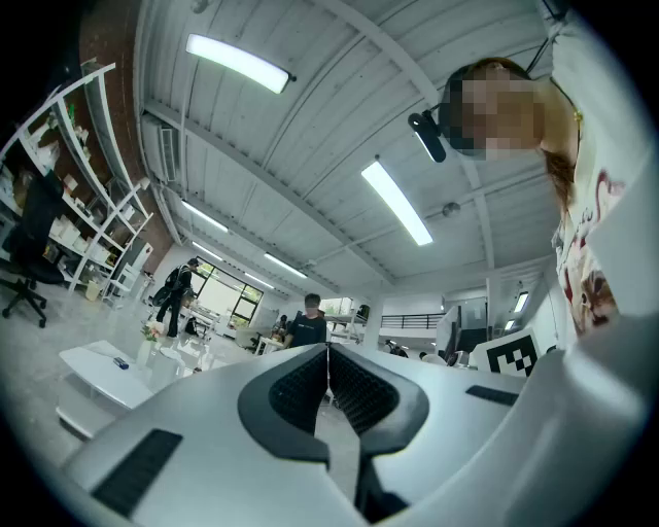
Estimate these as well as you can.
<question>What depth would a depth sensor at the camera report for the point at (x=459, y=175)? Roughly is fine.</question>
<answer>134 cm.</answer>
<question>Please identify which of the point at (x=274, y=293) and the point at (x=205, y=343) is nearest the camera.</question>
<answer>Should be the point at (x=205, y=343).</answer>
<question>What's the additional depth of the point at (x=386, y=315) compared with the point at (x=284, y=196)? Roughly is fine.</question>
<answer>Looks like 463 cm.</answer>
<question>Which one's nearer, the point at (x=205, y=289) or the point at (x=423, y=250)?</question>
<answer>The point at (x=423, y=250) sits closer.</answer>
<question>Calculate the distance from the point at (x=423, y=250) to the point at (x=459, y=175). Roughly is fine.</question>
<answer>Around 147 cm, point to point.</answer>
